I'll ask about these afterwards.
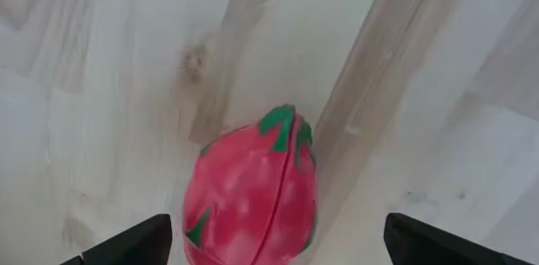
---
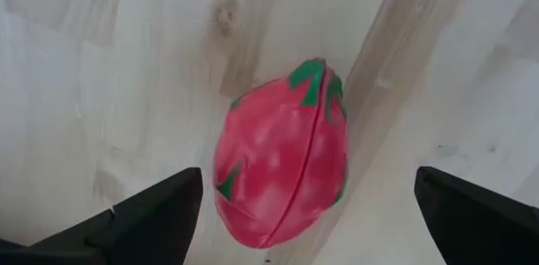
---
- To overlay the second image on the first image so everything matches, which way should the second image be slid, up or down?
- Down.
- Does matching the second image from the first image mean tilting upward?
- No.
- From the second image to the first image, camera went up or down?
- Up.
